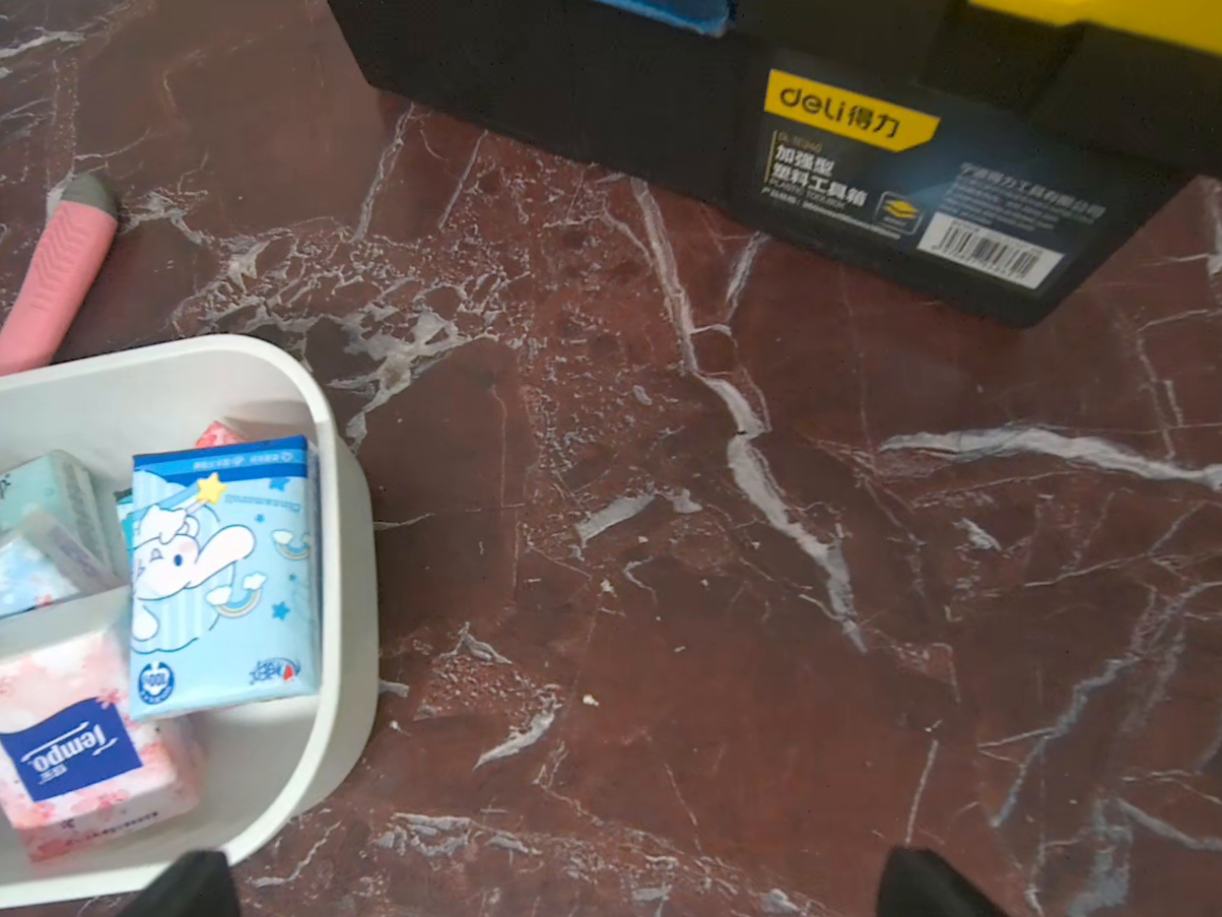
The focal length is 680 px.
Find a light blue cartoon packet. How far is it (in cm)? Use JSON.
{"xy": [220, 506], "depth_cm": 20.7}
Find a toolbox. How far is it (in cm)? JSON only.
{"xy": [938, 82], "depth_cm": 18.8}
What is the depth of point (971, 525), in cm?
25.3
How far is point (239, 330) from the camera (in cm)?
32.4
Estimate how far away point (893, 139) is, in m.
0.22
